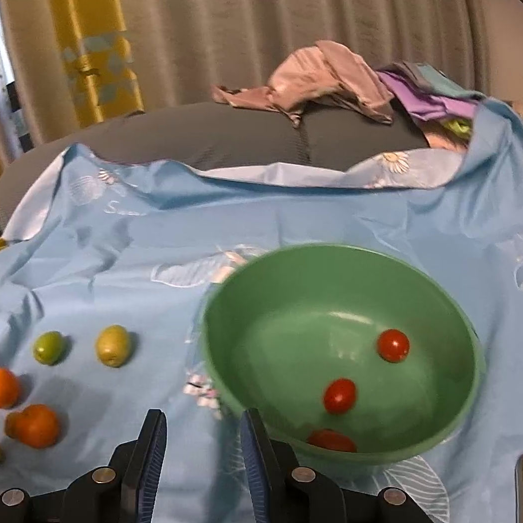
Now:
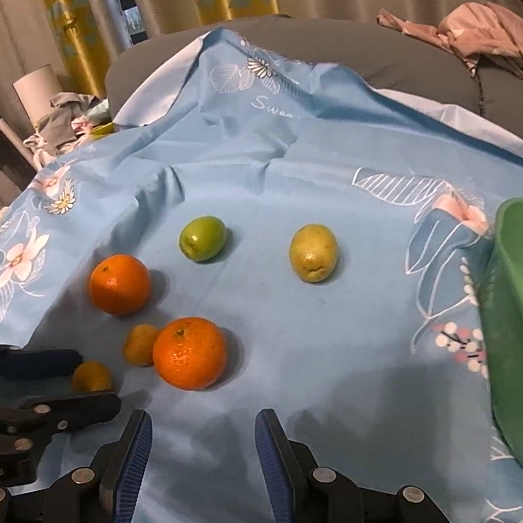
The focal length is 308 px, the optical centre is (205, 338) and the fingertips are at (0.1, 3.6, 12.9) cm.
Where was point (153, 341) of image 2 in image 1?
[18, 422]
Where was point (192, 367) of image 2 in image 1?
[35, 434]
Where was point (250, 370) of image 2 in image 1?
[74, 432]
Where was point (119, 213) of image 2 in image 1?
out of view
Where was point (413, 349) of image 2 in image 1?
[170, 400]
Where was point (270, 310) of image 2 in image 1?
[88, 391]
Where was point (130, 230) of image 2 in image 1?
[6, 347]
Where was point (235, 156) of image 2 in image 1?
[73, 275]
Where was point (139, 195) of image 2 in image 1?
[10, 319]
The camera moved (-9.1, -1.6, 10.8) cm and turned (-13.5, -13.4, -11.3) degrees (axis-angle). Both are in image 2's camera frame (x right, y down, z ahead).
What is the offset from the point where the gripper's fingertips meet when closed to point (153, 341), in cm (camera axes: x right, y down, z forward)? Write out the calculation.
In image 1: (18, 422)
Lens distortion: too large to triangulate
Estimated depth ≈ 18.5 cm
Right of the camera = (x − centre x) × depth ÷ focal length = (153 − 205) × 18.5 ÷ 308 = -3.1 cm
Down from the camera = (y − centre y) × depth ÷ focal length = (341 − 338) × 18.5 ÷ 308 = 0.2 cm
From the fingertips = (right, down, depth) − fingertips = (-3.1, 0.2, 18.5) − (0.1, 3.6, 12.9) = (-3.2, -3.4, 5.6) cm
Between the fingers? no
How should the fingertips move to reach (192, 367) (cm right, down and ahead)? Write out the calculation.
In image 1: (35, 434)
Lens distortion: too large to triangulate
Estimated depth ≈ 15.9 cm
Right of the camera = (x − centre x) × depth ÷ focal length = (192 − 205) × 15.9 ÷ 308 = -0.7 cm
Down from the camera = (y − centre y) × depth ÷ focal length = (367 − 338) × 15.9 ÷ 308 = 1.5 cm
From the fingertips = (right, down, depth) − fingertips = (-0.7, 1.5, 15.9) − (0.1, 3.6, 12.9) = (-0.8, -2.1, 3.0) cm
Between the fingers? no
